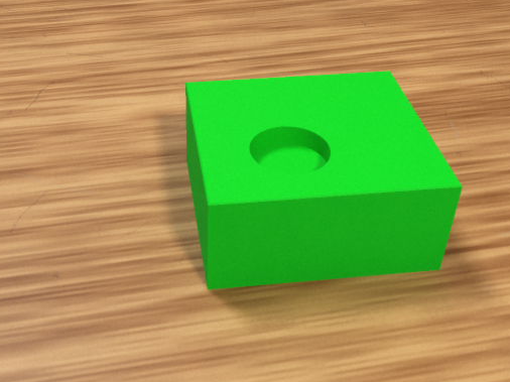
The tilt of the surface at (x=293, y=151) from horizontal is 0°.
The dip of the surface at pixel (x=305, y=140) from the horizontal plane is 89°.
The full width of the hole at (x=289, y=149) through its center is 2.8 cm.
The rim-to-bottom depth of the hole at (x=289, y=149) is 0.8 cm.
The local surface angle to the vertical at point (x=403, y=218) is 0°.
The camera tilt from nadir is 51°.
